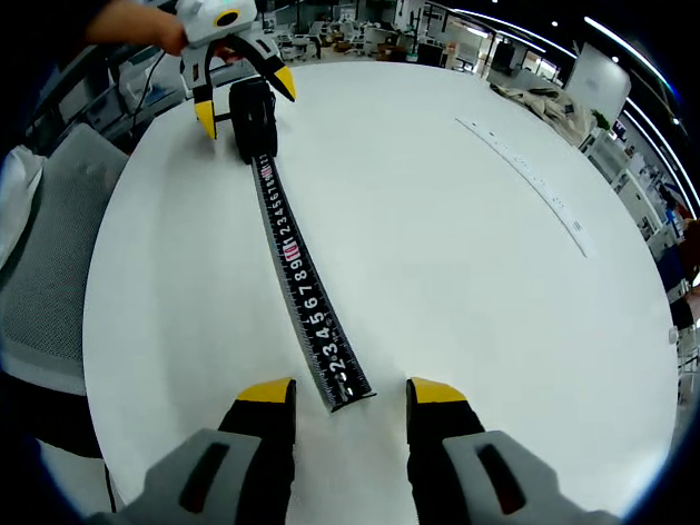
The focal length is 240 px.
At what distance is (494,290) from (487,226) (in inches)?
2.68

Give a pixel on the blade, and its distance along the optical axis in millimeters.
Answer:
(291, 264), 153 millimeters

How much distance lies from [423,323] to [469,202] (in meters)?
0.137

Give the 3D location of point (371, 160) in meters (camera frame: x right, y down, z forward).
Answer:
(0.022, -0.107, 0.231)

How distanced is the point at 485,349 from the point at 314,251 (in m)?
0.144

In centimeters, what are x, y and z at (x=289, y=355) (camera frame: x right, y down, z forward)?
(-3.7, 5.7, 13.4)

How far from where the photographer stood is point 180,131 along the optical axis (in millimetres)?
291

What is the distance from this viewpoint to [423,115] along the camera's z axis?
309 mm

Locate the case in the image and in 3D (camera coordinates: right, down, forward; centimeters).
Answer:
(253, 117), at (-9.4, -14.2, 18.4)

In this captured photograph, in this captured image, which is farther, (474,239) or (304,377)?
(474,239)

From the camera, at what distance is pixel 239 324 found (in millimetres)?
142

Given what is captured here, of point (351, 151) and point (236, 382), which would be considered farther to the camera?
point (351, 151)

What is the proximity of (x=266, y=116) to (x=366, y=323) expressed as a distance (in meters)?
0.210

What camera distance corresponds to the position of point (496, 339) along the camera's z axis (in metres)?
0.142

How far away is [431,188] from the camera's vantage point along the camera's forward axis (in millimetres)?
215

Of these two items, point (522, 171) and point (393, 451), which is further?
point (522, 171)

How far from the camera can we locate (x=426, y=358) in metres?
0.136

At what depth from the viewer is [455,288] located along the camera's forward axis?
161 millimetres

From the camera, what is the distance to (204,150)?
0.809ft
